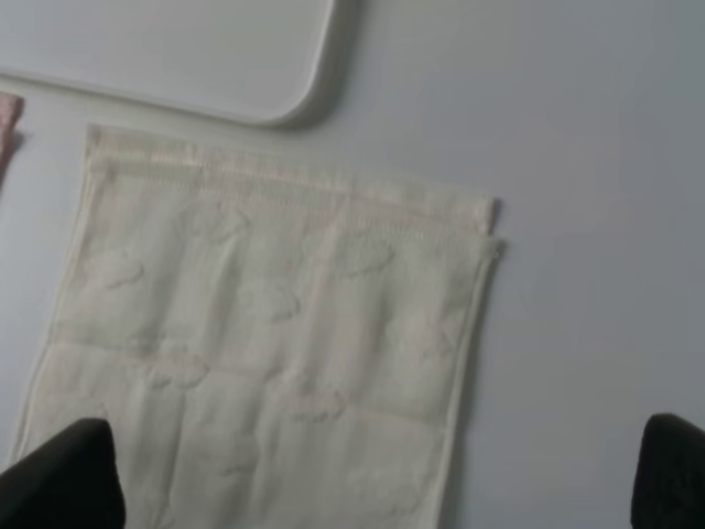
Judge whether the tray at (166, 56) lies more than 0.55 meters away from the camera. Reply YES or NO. NO
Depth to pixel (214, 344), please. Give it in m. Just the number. 0.40
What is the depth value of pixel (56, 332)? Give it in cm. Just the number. 41
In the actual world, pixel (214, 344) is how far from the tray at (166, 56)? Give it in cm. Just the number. 19
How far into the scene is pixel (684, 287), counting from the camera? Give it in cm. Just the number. 37
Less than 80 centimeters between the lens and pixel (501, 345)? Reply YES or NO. YES
